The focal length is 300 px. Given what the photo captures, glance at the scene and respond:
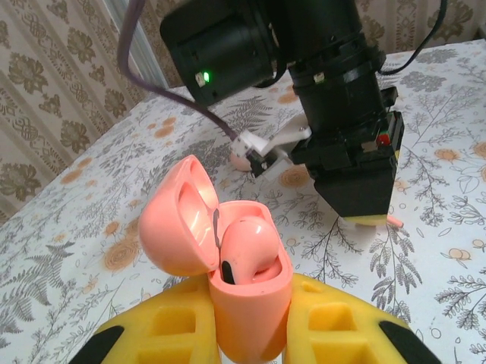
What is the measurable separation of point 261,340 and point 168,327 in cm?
2.2

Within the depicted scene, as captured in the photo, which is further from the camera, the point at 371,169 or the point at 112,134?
the point at 112,134

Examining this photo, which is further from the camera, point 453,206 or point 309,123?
point 453,206

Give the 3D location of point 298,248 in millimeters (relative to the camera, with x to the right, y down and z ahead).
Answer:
(50, 62, 276)

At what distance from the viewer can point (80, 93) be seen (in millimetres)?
630

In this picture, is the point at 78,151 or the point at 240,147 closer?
the point at 240,147

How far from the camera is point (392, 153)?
0.200 metres

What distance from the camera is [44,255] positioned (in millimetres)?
374

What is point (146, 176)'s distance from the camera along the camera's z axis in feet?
1.485

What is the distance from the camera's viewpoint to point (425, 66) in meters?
0.468

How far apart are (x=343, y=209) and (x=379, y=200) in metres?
0.030

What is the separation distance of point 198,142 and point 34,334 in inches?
12.73

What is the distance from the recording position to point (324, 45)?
0.189m

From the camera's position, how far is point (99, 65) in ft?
2.204

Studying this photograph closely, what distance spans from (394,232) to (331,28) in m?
0.178

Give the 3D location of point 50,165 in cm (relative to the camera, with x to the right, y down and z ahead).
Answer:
(-37.9, -3.3, 57.1)

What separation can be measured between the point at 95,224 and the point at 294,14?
0.352 m

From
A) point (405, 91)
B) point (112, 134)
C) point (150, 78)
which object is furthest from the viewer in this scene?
point (150, 78)

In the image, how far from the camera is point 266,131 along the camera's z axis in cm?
45.6

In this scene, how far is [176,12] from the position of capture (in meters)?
0.182

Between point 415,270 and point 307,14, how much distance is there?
8.01 inches

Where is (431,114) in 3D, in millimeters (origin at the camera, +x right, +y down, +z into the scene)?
(237, -87, 374)

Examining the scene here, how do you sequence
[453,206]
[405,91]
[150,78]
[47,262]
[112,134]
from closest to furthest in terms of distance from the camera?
[453,206] < [47,262] < [405,91] < [112,134] < [150,78]
